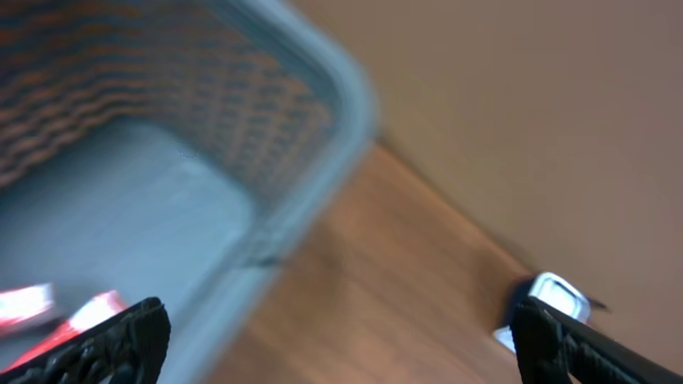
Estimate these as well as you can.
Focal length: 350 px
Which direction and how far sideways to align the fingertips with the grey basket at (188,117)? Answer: Left 18.3 cm.
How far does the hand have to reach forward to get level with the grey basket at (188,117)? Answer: 33.7 cm.
